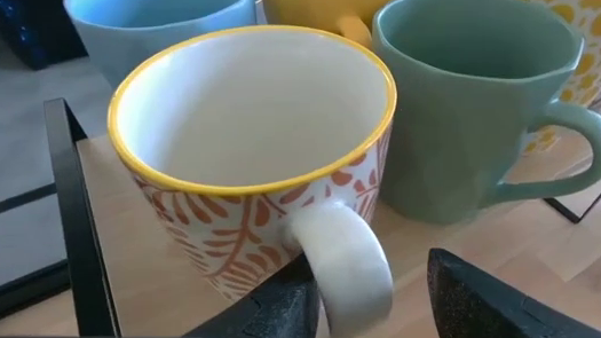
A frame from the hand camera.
How much more must the gripper move forward for its fingers to be level with the green mug @ (480, 102)?
A) 47 millimetres
B) 32 millimetres
Answer: A)
Operator question: is the green mug @ (480, 102) to the gripper's left in this view?
A) Yes
B) No
Answer: B)
